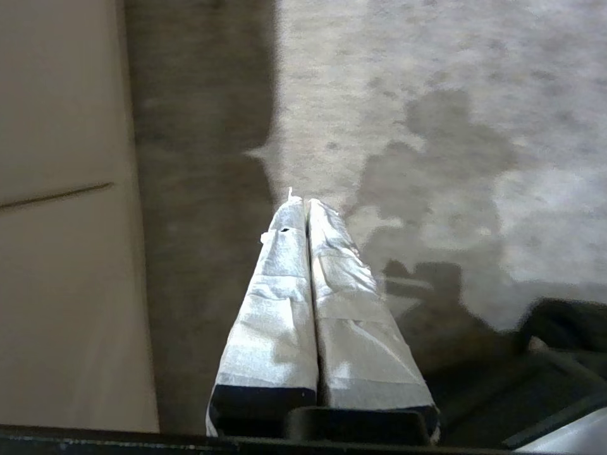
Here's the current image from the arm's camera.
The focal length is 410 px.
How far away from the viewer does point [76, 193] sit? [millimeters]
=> 251 millimeters.
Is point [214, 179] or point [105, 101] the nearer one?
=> Point [105, 101].
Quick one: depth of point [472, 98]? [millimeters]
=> 488 millimeters.
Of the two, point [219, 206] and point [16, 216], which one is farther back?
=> Point [219, 206].
